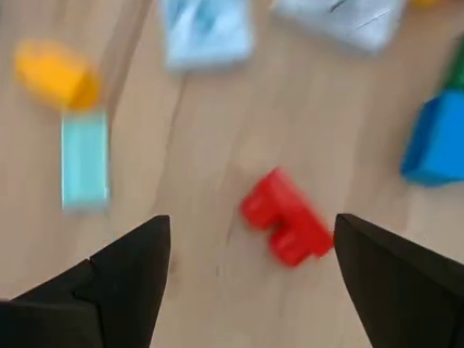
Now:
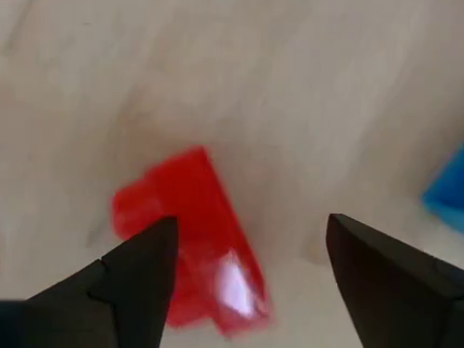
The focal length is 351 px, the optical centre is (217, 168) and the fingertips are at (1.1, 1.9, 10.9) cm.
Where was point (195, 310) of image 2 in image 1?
[301, 252]
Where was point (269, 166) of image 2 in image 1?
[310, 168]
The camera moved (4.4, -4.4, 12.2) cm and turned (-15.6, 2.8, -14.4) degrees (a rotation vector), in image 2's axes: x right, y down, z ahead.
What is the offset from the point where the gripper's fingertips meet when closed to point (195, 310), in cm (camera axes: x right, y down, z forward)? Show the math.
Same point in image 1: (301, 252)
Lens distortion: small
With the camera's turn undone = (301, 252) rotated by (15.6, -2.8, 14.4) degrees = (270, 171)
Parallax in y = 171 - 310 = -139 px
Pixels from centre = 171 - 168 = 3 px
Depth = (focal length × move down - pixels from centre × move ahead) / parallax = (351 × (-4.4) - 3 × 12.2) / (-139) = (-1544.4 - 36.6) / (-139) = -1581 / (-139) = 11.4 cm
Right of the camera = (x - centre x) × depth / focal length = (195 - 217) × 11.4 / 351 = -0.7 cm
Down from the camera = (y - centre y) × depth / focal length = (310 - 168) × 11.4 / 351 = 4.6 cm
Offset = (right, down, depth) - fingertips = (-0.7, 4.6, 11.4) - (1.1, 1.9, 10.9) = (-1.8, 2.7, 0.5) cm
If I closed now, would that point be between the fingertips? no
